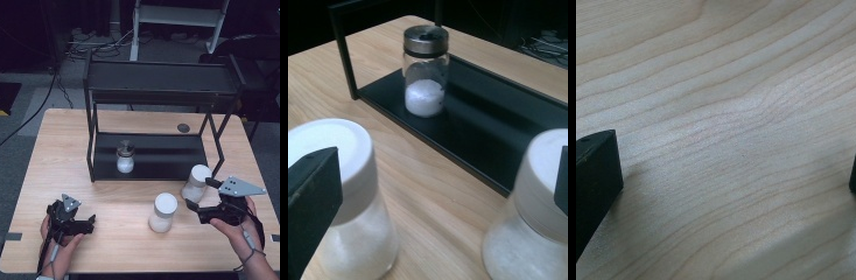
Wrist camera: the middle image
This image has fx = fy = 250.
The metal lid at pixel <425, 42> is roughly 4.8 cm across.
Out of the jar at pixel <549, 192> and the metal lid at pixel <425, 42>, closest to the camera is the jar.
